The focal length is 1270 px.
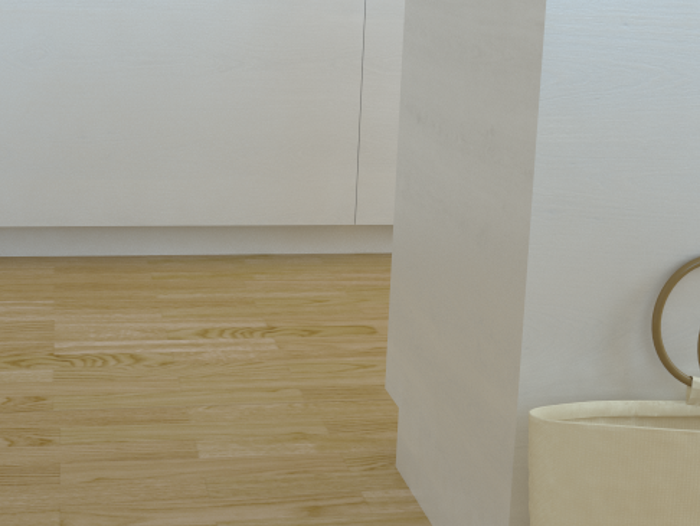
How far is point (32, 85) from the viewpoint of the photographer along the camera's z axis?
3.07 m

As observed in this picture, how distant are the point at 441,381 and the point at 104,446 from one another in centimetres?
62

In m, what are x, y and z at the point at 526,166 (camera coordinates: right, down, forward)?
(0.21, -0.11, 1.50)

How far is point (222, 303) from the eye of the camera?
9.65 feet

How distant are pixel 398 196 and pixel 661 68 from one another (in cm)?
66

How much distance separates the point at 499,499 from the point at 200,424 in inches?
29.9

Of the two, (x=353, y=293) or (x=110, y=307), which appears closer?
(x=110, y=307)

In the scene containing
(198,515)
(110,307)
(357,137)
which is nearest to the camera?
(198,515)

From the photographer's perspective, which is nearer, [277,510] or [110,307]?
[277,510]

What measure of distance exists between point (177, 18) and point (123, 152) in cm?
36

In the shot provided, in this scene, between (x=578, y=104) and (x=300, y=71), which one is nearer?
(x=578, y=104)

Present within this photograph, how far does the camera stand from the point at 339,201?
3314 millimetres

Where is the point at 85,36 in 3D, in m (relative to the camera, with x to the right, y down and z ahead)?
(-0.65, -0.55, 3.06)

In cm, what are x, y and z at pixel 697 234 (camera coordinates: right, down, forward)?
(42, -4, 154)

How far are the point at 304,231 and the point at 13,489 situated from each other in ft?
5.17

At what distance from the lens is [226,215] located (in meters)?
3.26

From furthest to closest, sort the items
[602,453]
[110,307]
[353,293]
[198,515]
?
[353,293]
[110,307]
[198,515]
[602,453]

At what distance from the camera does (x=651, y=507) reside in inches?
57.3

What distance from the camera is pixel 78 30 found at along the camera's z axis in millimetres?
3058

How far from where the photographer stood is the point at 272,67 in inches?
125

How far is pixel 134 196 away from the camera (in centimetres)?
319

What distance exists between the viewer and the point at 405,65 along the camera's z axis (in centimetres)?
200

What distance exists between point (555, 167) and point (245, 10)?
1.80 meters
